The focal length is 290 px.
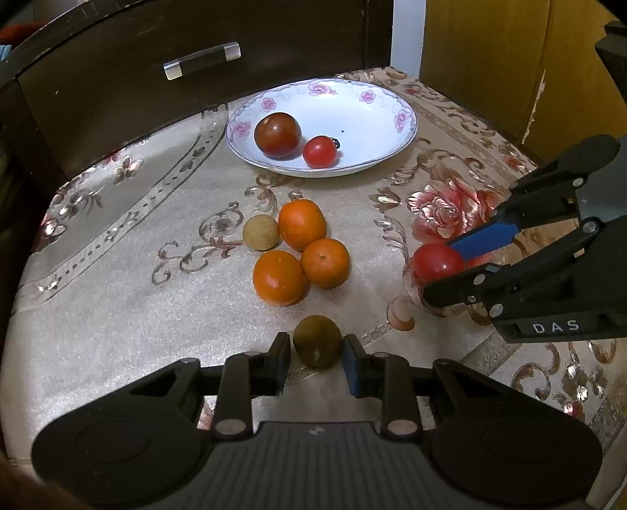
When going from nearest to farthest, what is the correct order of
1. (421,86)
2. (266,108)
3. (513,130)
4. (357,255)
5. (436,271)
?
(436,271)
(357,255)
(266,108)
(421,86)
(513,130)

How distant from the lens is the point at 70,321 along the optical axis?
0.172m

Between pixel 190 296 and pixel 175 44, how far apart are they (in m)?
0.284

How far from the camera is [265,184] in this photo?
24.4 centimetres

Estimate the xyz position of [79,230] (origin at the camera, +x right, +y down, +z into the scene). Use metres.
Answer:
(-0.246, -0.044, 0.228)

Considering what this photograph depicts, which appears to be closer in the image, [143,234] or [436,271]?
[436,271]

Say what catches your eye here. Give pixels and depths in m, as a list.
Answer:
- wooden panel [490, 59]: 0.511 m
- brown-green round fruit [316, 341]: 0.148 m
- metal handle [202, 61]: 0.244 m
- small red tomato [320, 151]: 0.222 m
- dark tomato [277, 134]: 0.222 m
- small pale fruit [261, 232]: 0.192 m

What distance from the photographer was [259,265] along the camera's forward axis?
16.9 centimetres

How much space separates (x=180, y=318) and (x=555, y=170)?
0.824 feet

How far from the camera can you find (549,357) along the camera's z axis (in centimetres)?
14.5

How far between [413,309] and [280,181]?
15.3 centimetres

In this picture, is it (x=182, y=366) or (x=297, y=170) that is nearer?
(x=182, y=366)

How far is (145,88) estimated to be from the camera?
247 mm

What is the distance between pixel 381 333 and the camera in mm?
168

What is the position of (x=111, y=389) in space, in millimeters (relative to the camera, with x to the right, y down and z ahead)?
(-136, 78, 148)

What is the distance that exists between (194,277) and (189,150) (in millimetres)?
171

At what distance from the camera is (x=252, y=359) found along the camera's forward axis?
107 mm

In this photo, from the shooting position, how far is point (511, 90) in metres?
0.509
